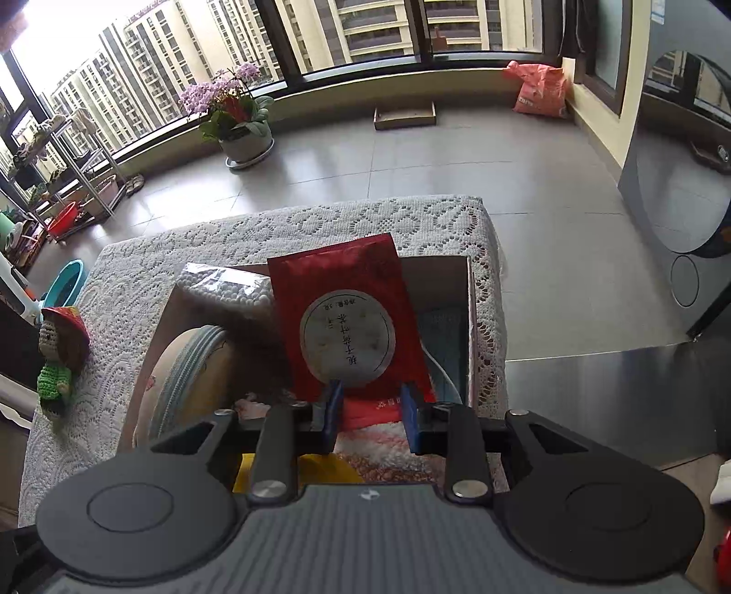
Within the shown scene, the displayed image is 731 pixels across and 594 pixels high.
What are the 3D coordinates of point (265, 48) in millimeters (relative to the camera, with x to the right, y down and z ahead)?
(-535, -1343, 1329)

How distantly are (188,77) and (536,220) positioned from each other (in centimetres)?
195.4

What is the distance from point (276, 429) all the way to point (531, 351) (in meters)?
0.788

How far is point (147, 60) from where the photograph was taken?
1.282 meters

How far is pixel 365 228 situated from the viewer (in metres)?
0.291

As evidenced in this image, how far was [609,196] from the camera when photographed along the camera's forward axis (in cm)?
93.9

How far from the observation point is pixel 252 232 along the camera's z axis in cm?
32.2

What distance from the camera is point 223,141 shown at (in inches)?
54.75

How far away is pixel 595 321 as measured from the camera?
2.434 feet

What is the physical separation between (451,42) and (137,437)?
6.054 feet

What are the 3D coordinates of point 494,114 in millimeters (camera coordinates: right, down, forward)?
(592, -912, 1343)

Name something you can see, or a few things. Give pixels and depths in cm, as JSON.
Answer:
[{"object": "cardboard box", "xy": [459, 270], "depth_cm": 17.2}, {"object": "red packet", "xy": [350, 320], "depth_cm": 16.3}]

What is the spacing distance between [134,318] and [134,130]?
2290 millimetres

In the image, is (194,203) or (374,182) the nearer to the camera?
(374,182)

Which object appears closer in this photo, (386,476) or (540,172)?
(386,476)

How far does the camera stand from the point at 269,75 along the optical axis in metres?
1.474

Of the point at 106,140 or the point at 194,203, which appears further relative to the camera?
the point at 106,140

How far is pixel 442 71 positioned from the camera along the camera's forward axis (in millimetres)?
1312
